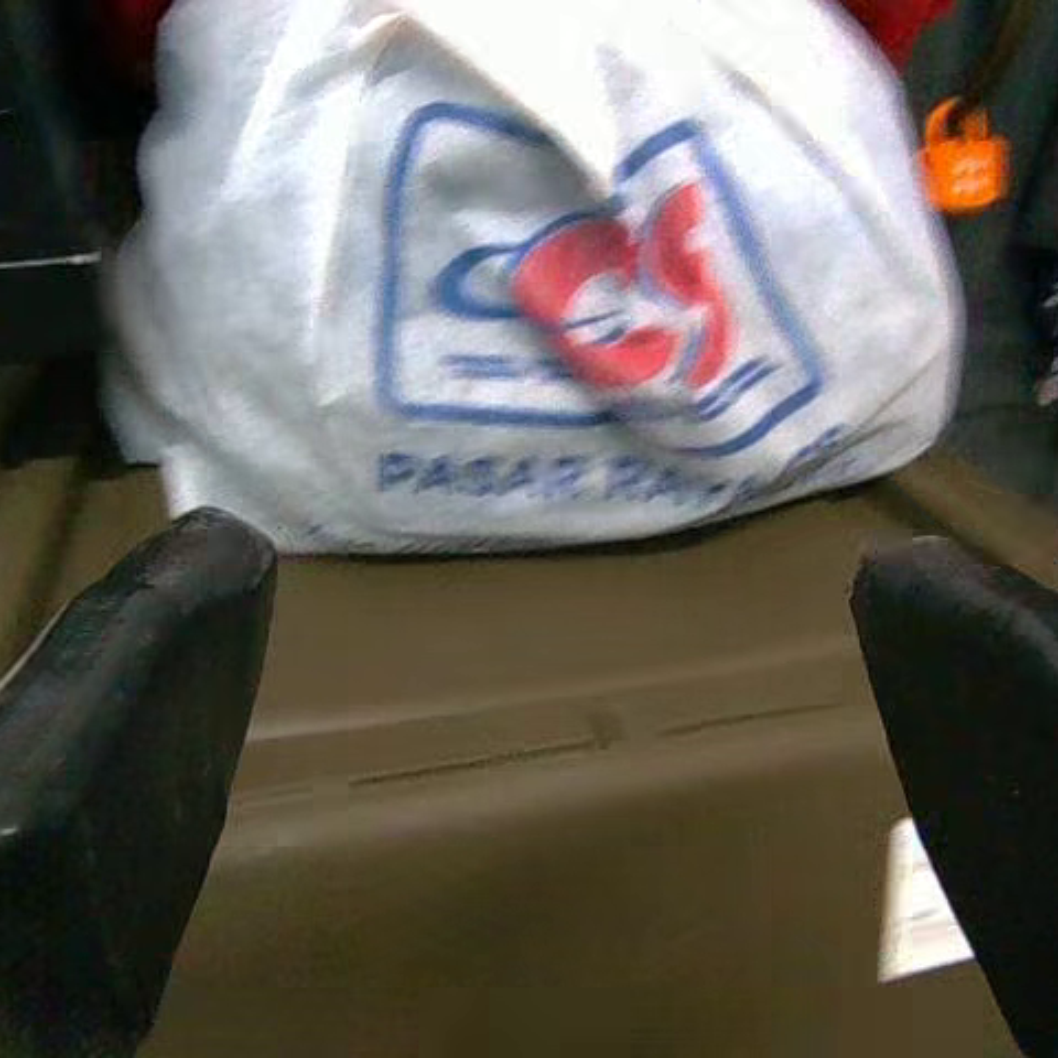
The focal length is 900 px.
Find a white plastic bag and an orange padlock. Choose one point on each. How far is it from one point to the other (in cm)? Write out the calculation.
White plastic bag: at (505, 274), depth ≈ 27.9 cm
Orange padlock: at (966, 166), depth ≈ 68.0 cm
Gap across the image ≈ 41.0 cm
Depth gap = 68.0 - 27.9 = 40.1 cm
Straight-line distance = √(gap across the image² + depth gap²) = √(41.0² + 40.1²) = 57.3 cm
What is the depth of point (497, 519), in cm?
30.4
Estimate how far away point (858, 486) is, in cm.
35.8
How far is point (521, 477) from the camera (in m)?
0.30
